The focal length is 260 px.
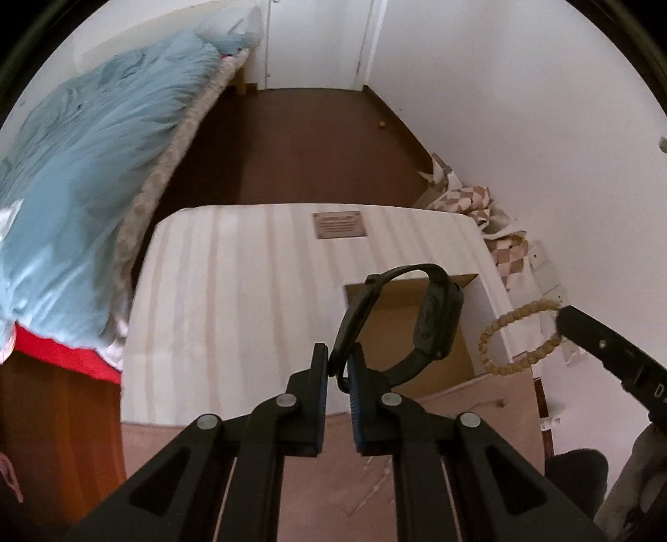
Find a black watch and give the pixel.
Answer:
[438, 321]

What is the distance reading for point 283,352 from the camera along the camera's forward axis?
0.273 meters

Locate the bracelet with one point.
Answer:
(517, 338)

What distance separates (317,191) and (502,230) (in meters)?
0.754

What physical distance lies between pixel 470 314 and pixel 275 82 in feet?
7.602

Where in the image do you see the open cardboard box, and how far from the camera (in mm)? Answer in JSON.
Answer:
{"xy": [392, 327], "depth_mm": 304}

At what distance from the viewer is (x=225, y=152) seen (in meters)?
1.144

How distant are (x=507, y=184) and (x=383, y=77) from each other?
1.439 metres

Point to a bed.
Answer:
[84,167]

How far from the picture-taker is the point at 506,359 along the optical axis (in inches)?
9.01

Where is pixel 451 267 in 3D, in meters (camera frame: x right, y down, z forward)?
(0.179, -0.024, 0.367)

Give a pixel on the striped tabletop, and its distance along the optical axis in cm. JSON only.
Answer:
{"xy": [234, 300], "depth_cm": 29.3}

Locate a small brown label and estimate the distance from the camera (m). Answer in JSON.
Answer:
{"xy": [340, 225], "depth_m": 0.373}

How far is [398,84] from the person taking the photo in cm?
132.7

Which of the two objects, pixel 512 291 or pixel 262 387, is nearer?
pixel 262 387

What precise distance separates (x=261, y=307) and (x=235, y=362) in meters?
0.074

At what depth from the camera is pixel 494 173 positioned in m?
0.809

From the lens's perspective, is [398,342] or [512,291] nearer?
[398,342]

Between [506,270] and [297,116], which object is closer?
[506,270]

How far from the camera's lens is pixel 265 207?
37.2 centimetres

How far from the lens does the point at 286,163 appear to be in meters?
1.139

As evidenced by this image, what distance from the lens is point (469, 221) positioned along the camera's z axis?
431 millimetres

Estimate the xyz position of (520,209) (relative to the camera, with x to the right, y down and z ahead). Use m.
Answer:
(0.671, -0.267, 0.724)
